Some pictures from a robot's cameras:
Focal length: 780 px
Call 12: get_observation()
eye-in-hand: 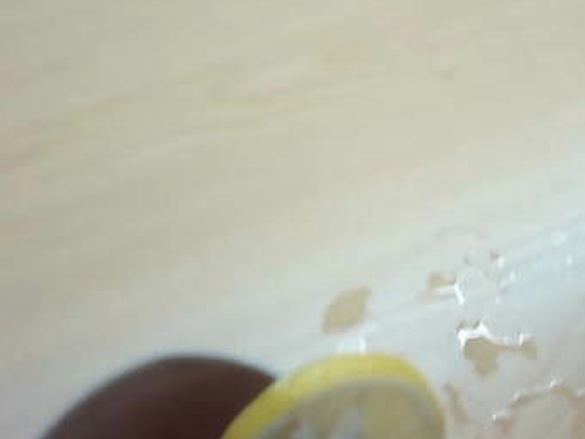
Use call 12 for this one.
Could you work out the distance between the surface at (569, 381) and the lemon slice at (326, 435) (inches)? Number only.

6.0

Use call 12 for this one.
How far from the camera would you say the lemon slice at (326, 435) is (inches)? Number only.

7.0

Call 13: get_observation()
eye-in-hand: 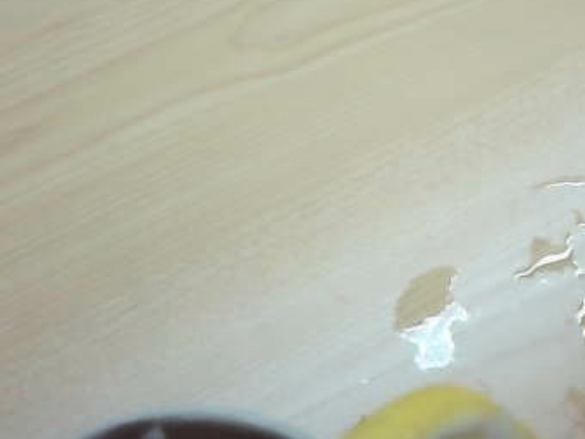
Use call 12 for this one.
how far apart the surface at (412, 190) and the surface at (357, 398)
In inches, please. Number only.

7.7

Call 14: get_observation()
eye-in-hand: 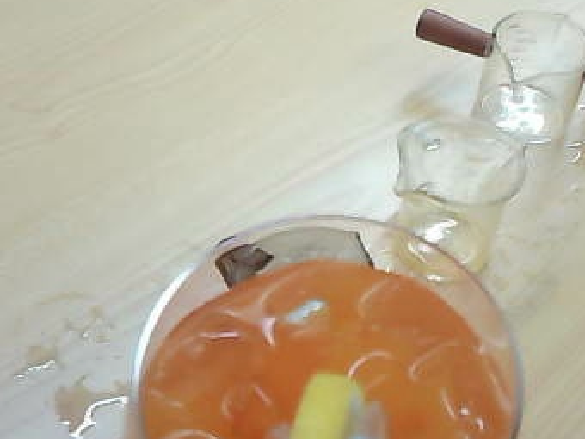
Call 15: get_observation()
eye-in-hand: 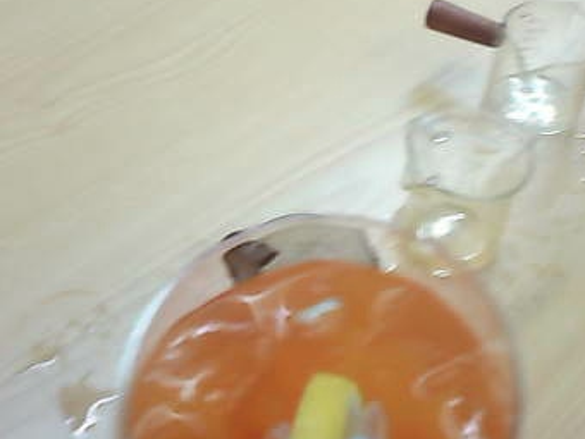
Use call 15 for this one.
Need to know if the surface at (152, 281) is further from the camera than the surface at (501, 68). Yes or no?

no

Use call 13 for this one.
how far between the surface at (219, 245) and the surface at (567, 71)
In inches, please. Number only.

5.6

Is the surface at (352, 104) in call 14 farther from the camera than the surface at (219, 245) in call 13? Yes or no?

yes

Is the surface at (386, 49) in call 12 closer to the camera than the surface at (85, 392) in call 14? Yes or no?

no

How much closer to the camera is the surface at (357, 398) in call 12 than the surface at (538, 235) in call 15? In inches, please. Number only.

8.8

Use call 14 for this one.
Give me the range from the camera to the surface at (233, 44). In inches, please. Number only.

20.0

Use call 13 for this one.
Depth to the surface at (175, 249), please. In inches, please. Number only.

10.4

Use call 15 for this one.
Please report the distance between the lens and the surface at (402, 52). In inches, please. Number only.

19.5

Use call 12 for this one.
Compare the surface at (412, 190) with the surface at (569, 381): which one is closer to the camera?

surface at (569, 381)

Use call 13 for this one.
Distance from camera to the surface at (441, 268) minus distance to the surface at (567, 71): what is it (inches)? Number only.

-1.6

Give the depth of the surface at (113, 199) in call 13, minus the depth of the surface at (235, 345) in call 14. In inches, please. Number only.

5.3

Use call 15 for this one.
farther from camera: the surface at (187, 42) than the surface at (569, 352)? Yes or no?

yes

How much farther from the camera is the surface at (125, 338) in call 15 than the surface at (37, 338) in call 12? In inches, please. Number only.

1.9

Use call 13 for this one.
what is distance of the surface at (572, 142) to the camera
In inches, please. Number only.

10.3

